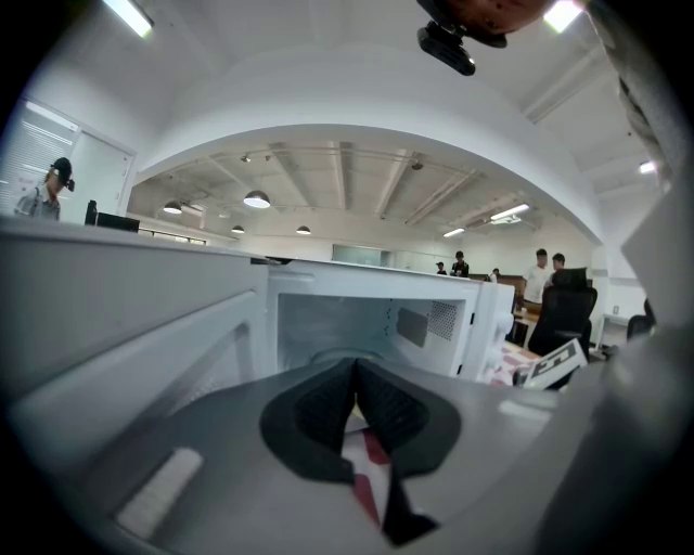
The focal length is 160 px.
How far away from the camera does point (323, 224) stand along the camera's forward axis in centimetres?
492.7

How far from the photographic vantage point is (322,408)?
7.1 cm

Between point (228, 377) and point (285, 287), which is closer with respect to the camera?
point (228, 377)

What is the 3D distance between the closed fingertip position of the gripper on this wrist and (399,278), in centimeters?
10.5

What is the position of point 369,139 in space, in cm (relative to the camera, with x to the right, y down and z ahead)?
(16.5, -115.7, 111.5)

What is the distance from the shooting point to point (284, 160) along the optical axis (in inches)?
106.04

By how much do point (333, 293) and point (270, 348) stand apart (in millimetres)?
81

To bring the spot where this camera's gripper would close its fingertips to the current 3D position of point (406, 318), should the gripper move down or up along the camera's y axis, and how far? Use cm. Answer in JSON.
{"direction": "down", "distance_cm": 4.5}

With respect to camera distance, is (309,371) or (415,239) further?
(415,239)

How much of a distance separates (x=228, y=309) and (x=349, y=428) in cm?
24.1

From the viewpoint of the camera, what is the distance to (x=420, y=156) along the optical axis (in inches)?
86.70

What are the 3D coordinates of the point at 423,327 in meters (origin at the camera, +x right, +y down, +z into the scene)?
(0.158, 0.106, 0.324)

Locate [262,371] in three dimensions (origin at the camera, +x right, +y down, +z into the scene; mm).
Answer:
(-72, 78, 117)

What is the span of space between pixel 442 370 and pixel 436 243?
227.28 inches

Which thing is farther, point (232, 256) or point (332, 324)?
point (332, 324)

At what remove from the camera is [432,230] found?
16.789 feet

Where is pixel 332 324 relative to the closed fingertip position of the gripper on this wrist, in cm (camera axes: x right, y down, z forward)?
(-5.5, 7.6, 33.2)

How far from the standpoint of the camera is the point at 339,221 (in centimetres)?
496.4

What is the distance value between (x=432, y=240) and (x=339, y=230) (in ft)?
10.167

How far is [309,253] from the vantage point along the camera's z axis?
4.896 m

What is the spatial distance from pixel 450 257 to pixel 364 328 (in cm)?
588.8

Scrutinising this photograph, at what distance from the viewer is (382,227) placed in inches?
198.64

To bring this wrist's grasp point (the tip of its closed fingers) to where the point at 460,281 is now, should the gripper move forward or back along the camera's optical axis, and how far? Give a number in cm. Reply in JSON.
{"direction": "forward", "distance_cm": 11.5}

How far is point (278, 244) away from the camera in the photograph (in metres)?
4.805

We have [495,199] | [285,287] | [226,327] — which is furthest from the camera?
[495,199]

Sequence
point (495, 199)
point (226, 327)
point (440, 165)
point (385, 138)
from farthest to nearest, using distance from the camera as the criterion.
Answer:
point (495, 199) → point (440, 165) → point (385, 138) → point (226, 327)

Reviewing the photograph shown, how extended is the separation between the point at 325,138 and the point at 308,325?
150.2 centimetres
